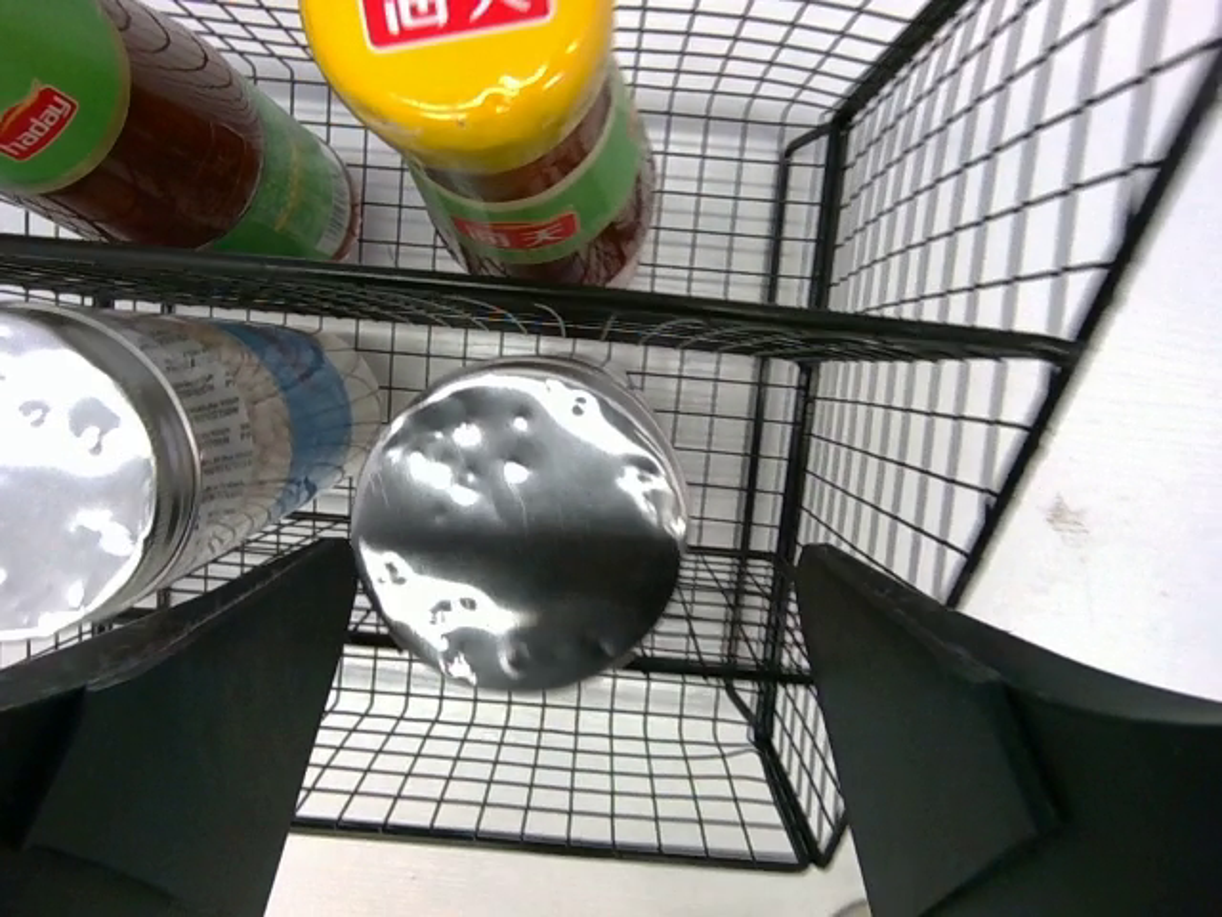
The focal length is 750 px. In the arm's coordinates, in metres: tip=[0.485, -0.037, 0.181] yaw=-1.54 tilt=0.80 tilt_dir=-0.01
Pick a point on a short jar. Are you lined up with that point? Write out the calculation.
Short jar: at (522, 526)
Where the gripper would land if lowered straight down: (575, 555)
Gap right in the picture ≈ -0.009 m
Gap up in the picture ≈ 0.010 m
Picture right, in the arm's axes = (cos(yaw), sin(yaw)) = (cos(-1.54), sin(-1.54)) = (0.031, -1.000)
Picture up, in the arm's axes = (-sin(yaw), cos(yaw)) = (1.000, 0.031)
Move = gap right × picture right + gap up × picture up = -0.009 × (0.031, -1.000) + 0.010 × (1.000, 0.031) = (0.010, 0.009) m
Goal = tip + move = (0.485, -0.037) + (0.010, 0.009) = (0.495, -0.028) m
Distance to move = √(0.010² + 0.009²) = 0.013 m
Lined up (within 0.02 m)? 0.013 < 0.02, so yes
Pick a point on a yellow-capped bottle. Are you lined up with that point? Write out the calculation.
Yellow-capped bottle: at (505, 134)
Where the gripper would land if lowered straight down: (575, 555)
Gap right in the picture ≈ -0.007 m
Gap up in the picture ≈ 0.058 m
Picture right, in the arm's axes = (cos(yaw), sin(yaw)) = (cos(-1.54), sin(-1.54)) = (0.031, -1.000)
Picture up, in the arm's axes = (-sin(yaw), cos(yaw)) = (1.000, 0.031)
Move = gap right × picture right + gap up × picture up = -0.007 × (0.031, -1.000) + 0.058 × (1.000, 0.031) = (0.058, 0.009) m
Goal = tip + move = (0.485, -0.037) + (0.058, 0.009) = (0.543, -0.028) m
Distance to move = √(0.058² + 0.009²) = 0.059 m
Lined up (within 0.02 m)? 0.059 ≥ 0.02, so no
